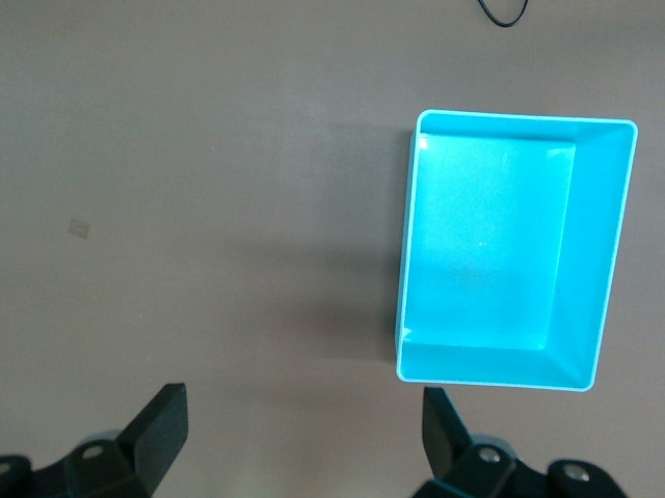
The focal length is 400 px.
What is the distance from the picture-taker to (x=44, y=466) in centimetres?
63.6

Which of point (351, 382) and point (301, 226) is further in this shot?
point (351, 382)

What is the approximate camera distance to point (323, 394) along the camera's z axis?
23.74 inches

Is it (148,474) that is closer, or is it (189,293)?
(148,474)

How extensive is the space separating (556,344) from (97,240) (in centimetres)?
66.5

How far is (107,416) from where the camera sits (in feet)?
2.031

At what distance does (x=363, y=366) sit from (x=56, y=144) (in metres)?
0.536

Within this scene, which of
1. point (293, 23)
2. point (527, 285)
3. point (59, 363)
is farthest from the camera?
point (59, 363)

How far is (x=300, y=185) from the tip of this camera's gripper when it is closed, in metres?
0.418

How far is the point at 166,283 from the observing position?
1.906ft

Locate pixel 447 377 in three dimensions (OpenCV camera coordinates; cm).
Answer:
(13.7, 15.5, 48.9)

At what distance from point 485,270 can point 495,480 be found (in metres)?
0.499

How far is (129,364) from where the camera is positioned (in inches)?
23.76

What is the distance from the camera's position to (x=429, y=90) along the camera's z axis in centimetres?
52.8

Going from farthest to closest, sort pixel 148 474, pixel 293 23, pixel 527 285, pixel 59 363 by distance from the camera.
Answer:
pixel 59 363 > pixel 527 285 > pixel 293 23 > pixel 148 474

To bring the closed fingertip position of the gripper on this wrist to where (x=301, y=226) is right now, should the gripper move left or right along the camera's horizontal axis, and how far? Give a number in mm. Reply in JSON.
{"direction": "left", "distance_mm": 36}

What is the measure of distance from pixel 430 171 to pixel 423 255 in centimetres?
11.6

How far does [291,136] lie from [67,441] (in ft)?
1.935

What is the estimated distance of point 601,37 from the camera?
512 mm

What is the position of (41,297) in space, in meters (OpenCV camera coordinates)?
(-0.436, 0.069, 0.590)

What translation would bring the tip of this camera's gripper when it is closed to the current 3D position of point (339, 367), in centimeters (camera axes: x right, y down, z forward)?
(1.7, 11.4, 43.2)

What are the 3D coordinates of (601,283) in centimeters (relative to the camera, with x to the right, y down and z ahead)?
(31.6, 4.0, 47.4)

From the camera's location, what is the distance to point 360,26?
51.8 cm

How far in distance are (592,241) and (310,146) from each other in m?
0.378

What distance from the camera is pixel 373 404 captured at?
60.3cm

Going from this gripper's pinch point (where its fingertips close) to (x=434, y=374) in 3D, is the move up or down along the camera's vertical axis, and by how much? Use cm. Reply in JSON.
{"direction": "down", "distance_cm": 9.3}
